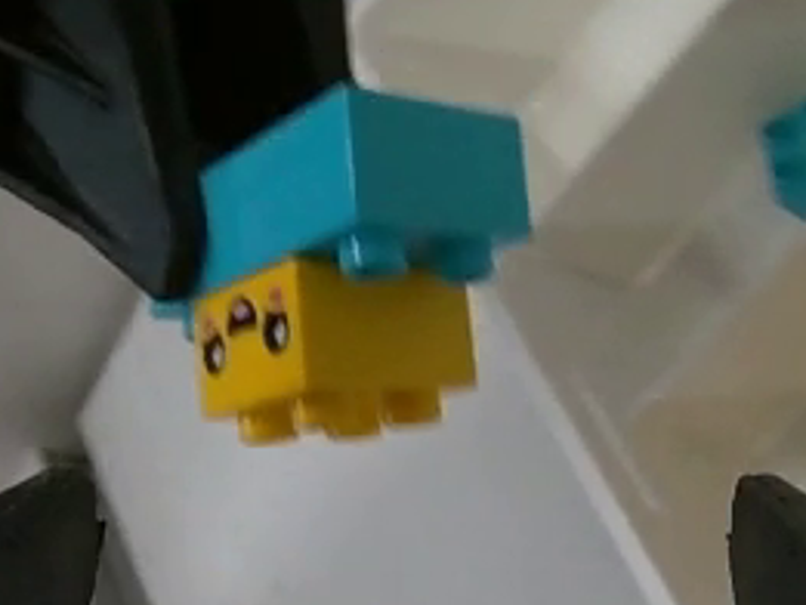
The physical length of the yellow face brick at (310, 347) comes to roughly 4.4cm.
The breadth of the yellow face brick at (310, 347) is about 2.5cm.
